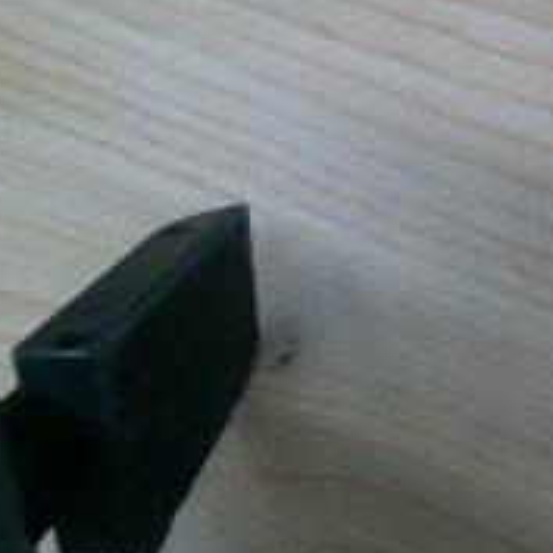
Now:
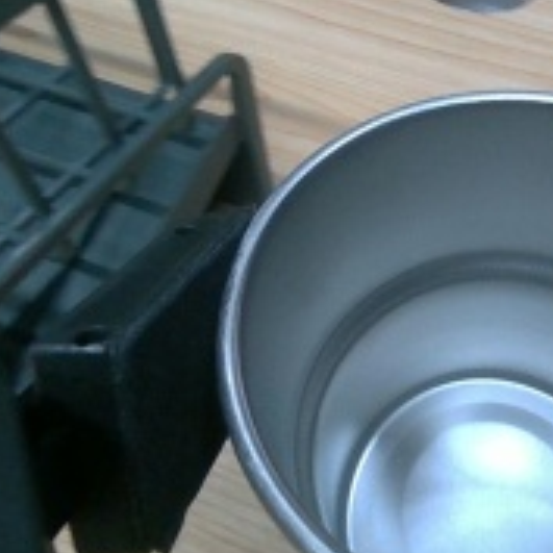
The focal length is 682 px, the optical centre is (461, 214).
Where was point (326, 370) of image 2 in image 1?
out of view
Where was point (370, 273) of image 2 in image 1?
out of view
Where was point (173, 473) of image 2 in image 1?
on the gripper
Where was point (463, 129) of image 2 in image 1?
out of view
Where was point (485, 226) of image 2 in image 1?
out of view
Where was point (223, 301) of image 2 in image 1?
on the gripper
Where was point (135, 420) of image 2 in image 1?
on the gripper
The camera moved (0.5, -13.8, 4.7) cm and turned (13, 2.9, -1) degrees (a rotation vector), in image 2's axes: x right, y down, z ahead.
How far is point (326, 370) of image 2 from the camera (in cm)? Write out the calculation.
In image 1: out of view, so can't triangulate
Depth by eye ≈ 10.3 cm
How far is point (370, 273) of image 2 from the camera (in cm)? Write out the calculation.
In image 1: out of view, so can't triangulate
Depth by eye ≈ 10.3 cm
